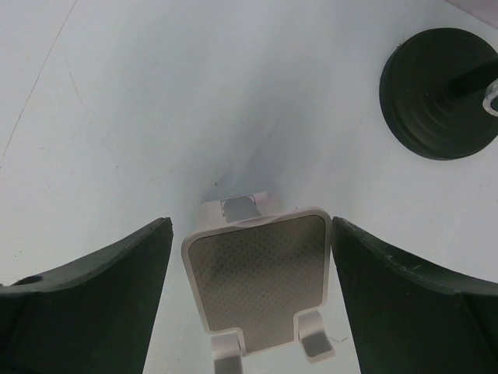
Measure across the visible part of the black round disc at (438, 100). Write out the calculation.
Real size ≈ 11.2 cm
Edge pixels: (438, 28), (438, 160)
Size in pixels = 160 - 28 = 132 px
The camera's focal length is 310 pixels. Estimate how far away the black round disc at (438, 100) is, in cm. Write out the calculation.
Distance = focal length · real size / size in pixels = 310 · 11.2 / 132 = 26.3 cm
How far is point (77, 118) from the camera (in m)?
0.229
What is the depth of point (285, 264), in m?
0.142
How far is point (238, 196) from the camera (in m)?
0.240
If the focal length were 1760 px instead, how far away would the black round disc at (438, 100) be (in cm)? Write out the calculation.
Distance = focal length · real size / size in pixels = 1760 · 11.2 / 132 = 149.3 cm
